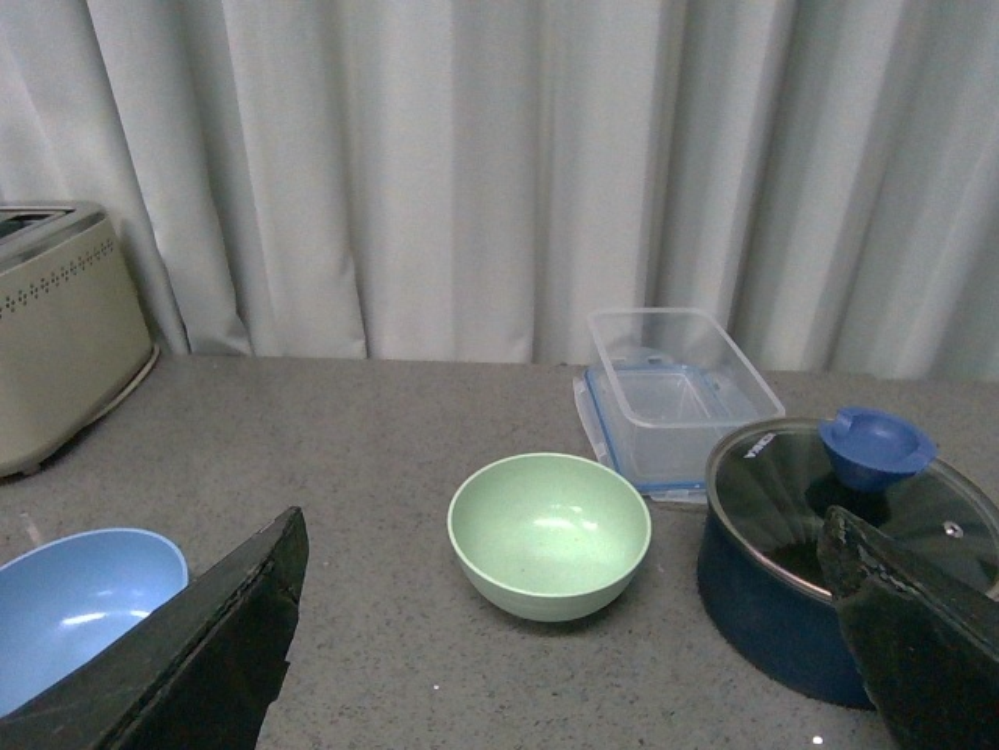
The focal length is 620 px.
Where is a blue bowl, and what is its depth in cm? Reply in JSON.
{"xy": [876, 449], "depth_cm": 34.4}
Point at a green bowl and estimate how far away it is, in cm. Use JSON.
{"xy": [550, 530], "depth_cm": 46.0}
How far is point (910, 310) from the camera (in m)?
0.647
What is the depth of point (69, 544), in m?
0.392
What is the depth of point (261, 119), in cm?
56.2
